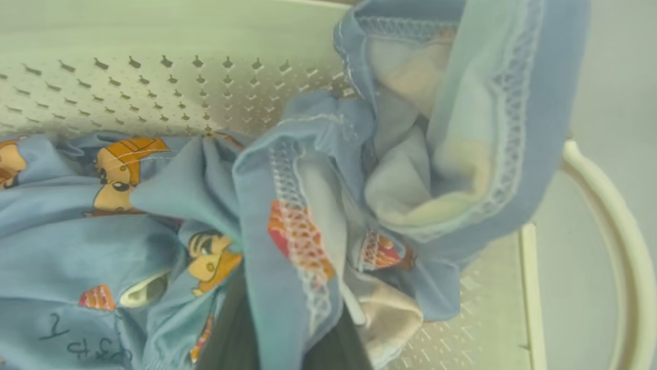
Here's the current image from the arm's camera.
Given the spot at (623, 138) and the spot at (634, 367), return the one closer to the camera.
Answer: The spot at (634, 367).
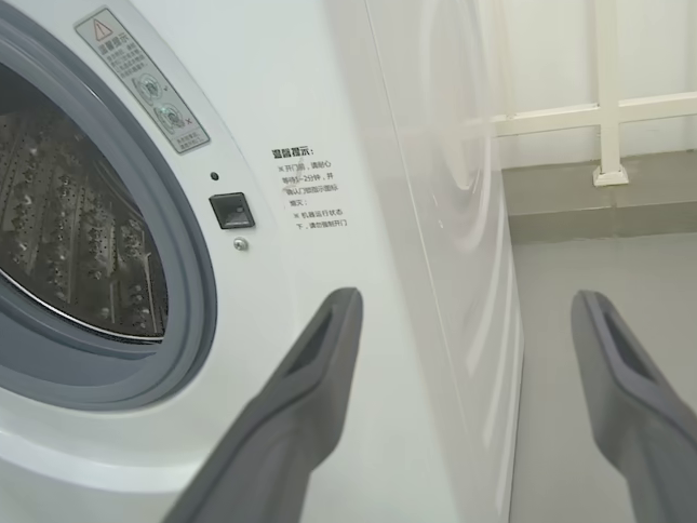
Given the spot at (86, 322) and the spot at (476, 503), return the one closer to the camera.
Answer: The spot at (476, 503).
